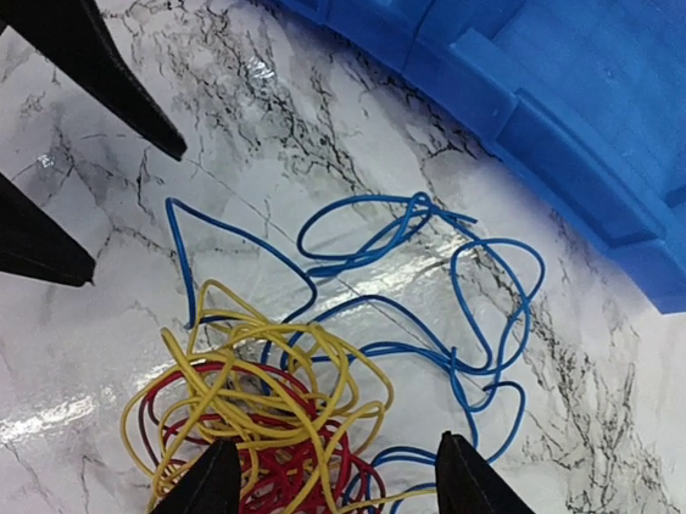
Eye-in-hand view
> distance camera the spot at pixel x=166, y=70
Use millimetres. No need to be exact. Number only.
174
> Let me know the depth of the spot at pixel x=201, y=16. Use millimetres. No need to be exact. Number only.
181
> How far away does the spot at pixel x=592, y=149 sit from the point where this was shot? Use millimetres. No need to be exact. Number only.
121
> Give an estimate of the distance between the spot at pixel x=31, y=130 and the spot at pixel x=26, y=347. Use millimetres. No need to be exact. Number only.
107
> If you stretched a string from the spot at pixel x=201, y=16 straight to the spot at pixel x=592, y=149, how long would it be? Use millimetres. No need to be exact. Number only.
188
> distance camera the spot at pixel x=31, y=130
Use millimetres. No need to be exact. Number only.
164
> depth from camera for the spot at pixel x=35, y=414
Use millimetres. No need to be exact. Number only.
142
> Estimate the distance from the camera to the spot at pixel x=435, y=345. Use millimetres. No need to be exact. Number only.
161
